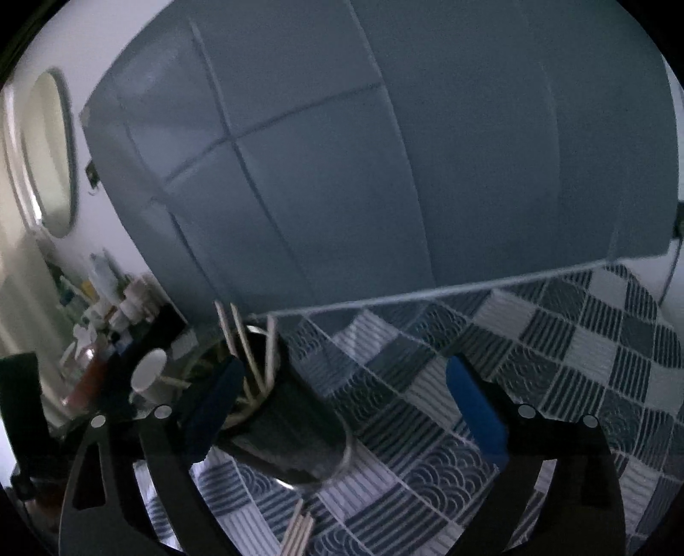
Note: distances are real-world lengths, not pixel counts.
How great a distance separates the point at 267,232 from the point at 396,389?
28.5 centimetres

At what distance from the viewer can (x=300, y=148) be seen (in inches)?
11.56

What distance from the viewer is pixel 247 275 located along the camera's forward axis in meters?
0.45

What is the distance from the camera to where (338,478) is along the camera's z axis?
0.22 metres

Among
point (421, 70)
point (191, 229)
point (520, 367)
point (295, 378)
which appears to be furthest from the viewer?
point (191, 229)

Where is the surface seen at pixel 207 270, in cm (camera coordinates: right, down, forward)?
(-25.4, -2.7, 46.2)

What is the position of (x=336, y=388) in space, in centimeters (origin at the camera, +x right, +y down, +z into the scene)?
(-0.4, 13.7, 32.5)

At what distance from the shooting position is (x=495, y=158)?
25.0cm

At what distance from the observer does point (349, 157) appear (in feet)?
0.95

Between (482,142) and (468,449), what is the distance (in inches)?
13.34

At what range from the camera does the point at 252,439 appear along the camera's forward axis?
148mm

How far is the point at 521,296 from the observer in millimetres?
326

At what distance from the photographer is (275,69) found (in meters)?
0.23

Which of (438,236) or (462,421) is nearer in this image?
(462,421)

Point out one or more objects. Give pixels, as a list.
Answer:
- round mirror (47, 150)

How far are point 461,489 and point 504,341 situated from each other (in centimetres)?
19.4

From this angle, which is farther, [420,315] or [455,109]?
[420,315]

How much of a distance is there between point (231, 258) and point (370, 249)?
0.24 metres
